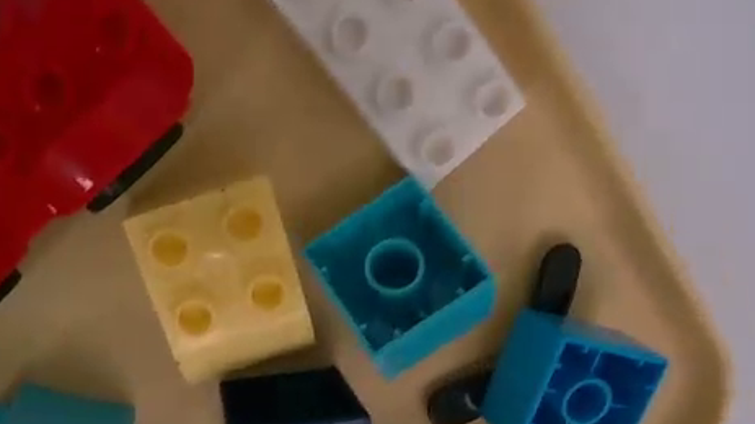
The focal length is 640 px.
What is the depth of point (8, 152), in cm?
12.5
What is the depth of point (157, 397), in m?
0.17
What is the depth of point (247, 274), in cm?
14.1
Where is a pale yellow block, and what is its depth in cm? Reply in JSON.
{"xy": [211, 251], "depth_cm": 13.8}
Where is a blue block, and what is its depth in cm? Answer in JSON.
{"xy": [403, 276], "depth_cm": 15.0}
